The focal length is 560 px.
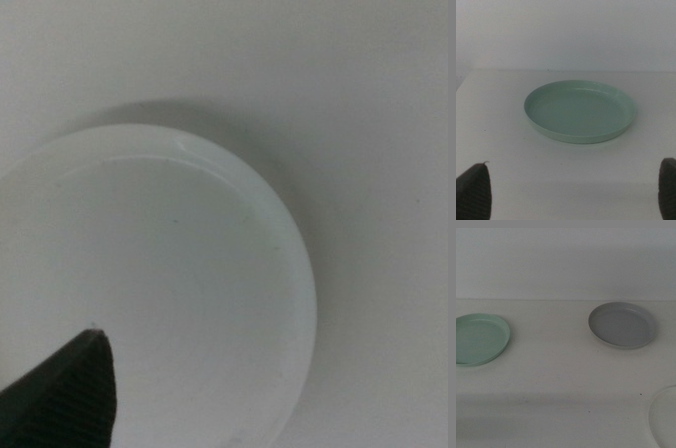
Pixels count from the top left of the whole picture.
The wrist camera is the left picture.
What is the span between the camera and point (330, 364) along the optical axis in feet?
0.91

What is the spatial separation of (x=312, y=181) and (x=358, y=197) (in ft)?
0.08

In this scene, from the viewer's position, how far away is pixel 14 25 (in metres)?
0.32

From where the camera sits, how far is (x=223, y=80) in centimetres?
30.4

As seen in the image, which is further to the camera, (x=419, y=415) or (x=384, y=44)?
(x=384, y=44)

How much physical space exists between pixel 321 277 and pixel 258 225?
0.136 ft

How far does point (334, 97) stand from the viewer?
0.29 metres

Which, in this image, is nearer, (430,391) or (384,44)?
(430,391)

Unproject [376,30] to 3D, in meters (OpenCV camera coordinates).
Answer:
(0.082, -0.104, 0.298)

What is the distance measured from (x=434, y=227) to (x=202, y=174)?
12.2cm

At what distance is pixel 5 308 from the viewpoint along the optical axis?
0.30 m

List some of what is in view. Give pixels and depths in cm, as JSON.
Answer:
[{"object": "white bowl", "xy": [124, 280], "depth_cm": 29.3}]

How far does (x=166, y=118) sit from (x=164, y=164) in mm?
26

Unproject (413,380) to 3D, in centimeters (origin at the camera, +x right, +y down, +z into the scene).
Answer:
(9.3, 7.7, 27.3)

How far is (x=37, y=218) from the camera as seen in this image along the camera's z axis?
30.1 cm

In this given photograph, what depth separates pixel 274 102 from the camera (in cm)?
29.8

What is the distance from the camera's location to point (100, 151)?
30.3 centimetres

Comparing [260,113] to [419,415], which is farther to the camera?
[260,113]
